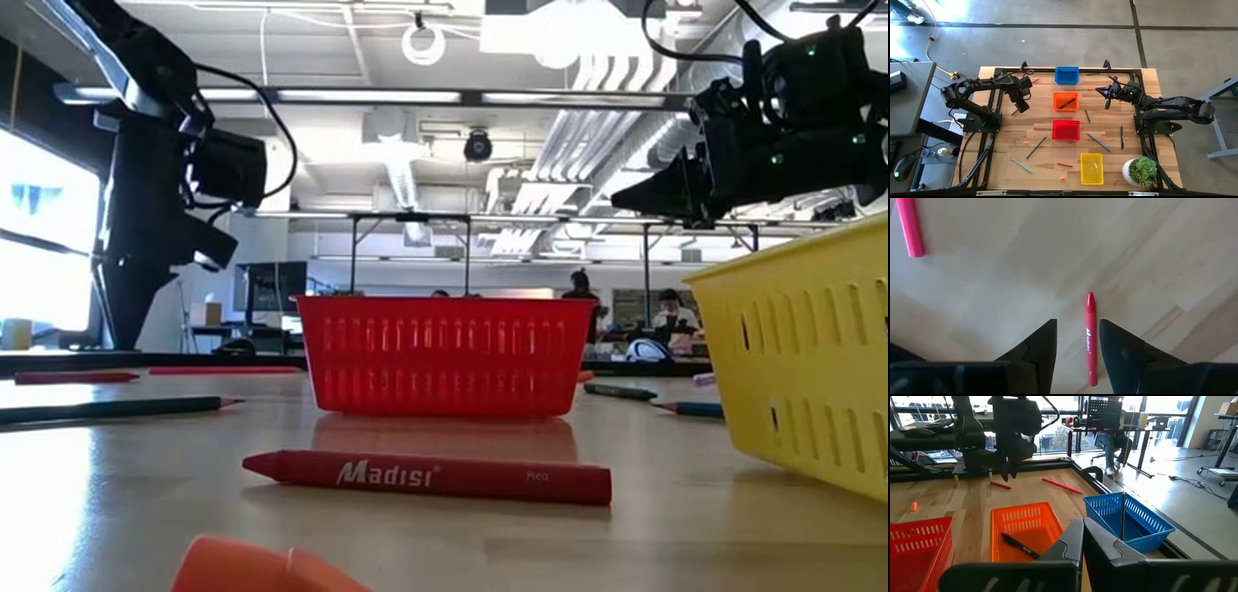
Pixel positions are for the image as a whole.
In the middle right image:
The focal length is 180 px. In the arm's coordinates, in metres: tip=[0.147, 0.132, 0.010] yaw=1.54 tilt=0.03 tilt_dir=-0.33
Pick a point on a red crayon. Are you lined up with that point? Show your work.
Red crayon: at (1090, 336)
Spot straight below the gripper: (1079, 310)
Error right in the image ≈ 0.010 m
Error up in the image ≈ -0.024 m
Image right, in the arm's axes = (cos(yaw), sin(yaw)) = (cos(1.54), sin(1.54)) = (0.031, 1.000)
Image up, in the arm's axes = (-sin(yaw), cos(yaw)) = (-1.000, 0.031)
Move = error right × image right + error up × image up = 0.010 × (0.031, 1.000) + (-0.024) × (-1.000, 0.031) = (0.024, 0.009) m
Goal = tip + move = (0.147, 0.132) + (0.024, 0.009) = (0.171, 0.141) m
Distance to move = √(0.024² + 0.009²) = 0.026 m
Lined up (within 0.02 m)? 0.026 ≥ 0.02, so no
